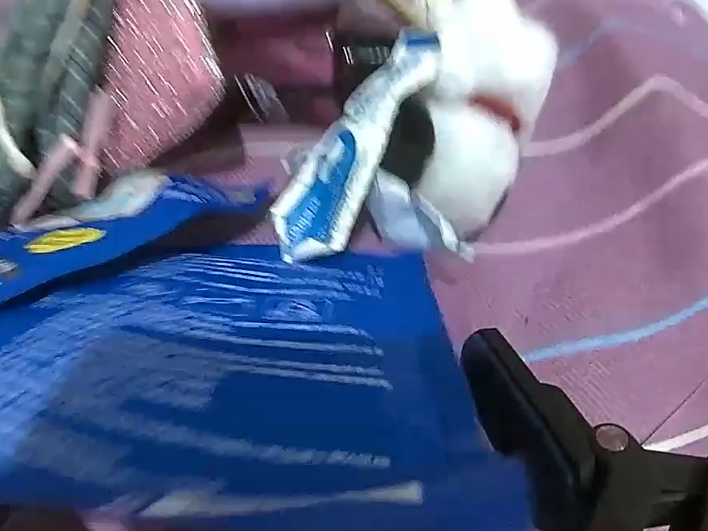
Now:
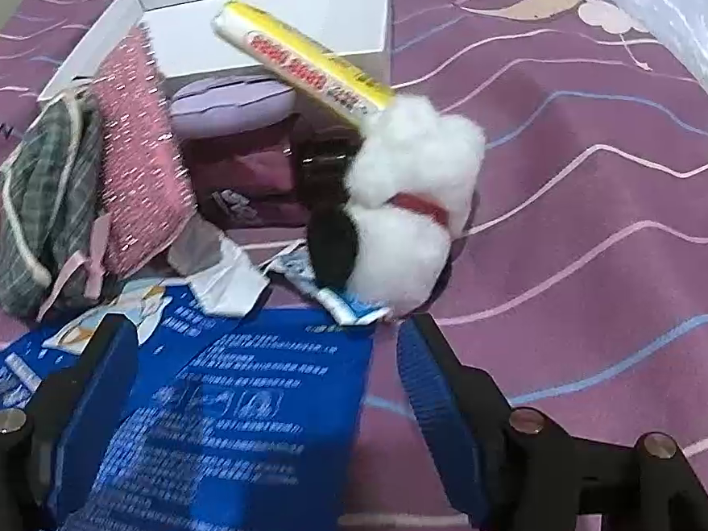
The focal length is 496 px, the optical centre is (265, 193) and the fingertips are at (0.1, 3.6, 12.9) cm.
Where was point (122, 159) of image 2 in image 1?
[135, 31]
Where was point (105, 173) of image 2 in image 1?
[112, 46]
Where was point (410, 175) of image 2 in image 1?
[492, 74]
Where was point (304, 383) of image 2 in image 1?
[352, 298]
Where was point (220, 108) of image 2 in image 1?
out of view
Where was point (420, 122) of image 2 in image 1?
[503, 16]
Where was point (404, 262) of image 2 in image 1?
[478, 173]
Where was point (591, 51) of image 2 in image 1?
out of view
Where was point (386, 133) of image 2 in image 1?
[465, 24]
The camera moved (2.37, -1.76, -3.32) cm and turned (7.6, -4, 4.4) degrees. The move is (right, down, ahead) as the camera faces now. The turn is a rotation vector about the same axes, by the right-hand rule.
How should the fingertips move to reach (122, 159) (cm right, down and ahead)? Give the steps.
Match in image 1: (135, 31)
Lens distortion: too large to triangulate
Depth by eye ~ 20.3 cm
Right of the camera = (x - centre x) * depth / focal length = (122 - 265) * 20.3 / 496 = -5.9 cm
Down from the camera = (y - centre y) * depth / focal length = (159 - 193) * 20.3 / 496 = -1.4 cm
From the fingertips = (right, down, depth) - fingertips = (-5.9, -1.4, 20.3) - (0.1, 3.6, 12.9) = (-6.0, -5.0, 7.4) cm
Between the fingers? no
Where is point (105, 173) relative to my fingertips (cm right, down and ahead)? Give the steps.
Match in image 1: (112, 46)
Lens distortion: too large to triangulate
Depth by eye ~ 20.7 cm
Right of the camera ~ -6.9 cm
Down from the camera ~ -0.8 cm
From the fingertips = (right, down, depth) - fingertips = (-6.9, -0.8, 20.7) - (0.1, 3.6, 12.9) = (-7.0, -4.4, 7.8) cm
Between the fingers? no
